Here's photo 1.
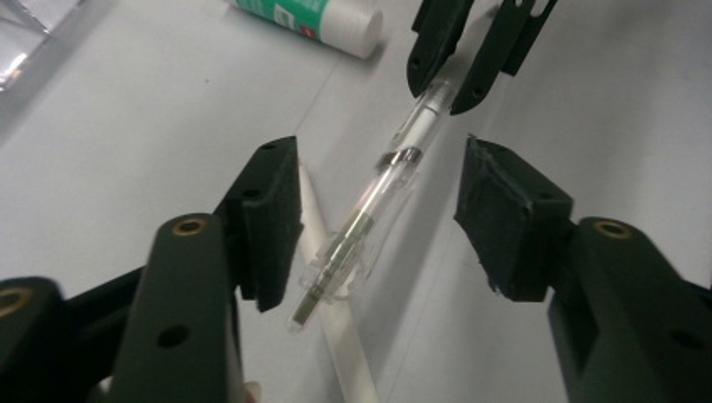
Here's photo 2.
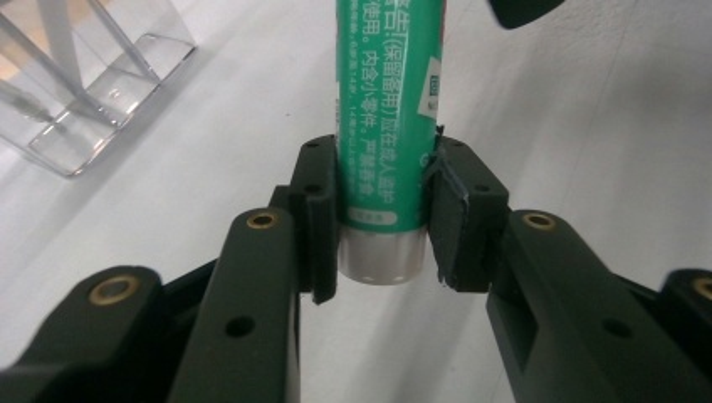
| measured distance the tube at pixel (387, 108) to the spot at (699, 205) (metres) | 0.16 |
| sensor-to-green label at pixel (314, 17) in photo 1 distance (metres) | 0.19 |
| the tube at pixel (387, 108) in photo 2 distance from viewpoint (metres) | 0.08 |
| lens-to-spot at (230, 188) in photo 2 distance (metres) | 0.19 |
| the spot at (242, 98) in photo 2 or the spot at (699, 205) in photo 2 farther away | spot at (242, 98) in photo 2 |
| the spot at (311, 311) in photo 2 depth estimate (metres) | 0.15 |
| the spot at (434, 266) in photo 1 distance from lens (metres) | 0.16 |
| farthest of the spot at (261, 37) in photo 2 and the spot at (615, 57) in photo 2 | spot at (261, 37) in photo 2 |
